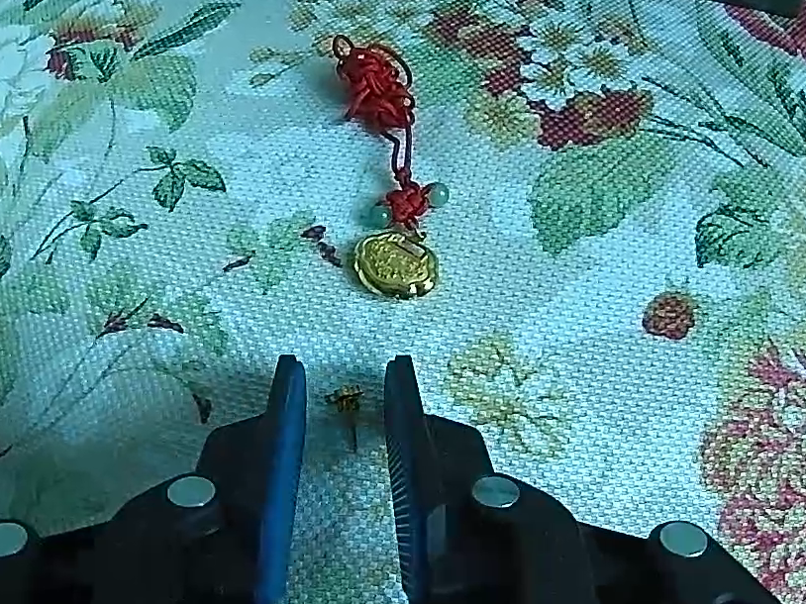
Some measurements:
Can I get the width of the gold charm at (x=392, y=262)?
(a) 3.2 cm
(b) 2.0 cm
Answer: (b) 2.0 cm
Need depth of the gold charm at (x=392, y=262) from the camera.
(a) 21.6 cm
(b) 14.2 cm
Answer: (b) 14.2 cm
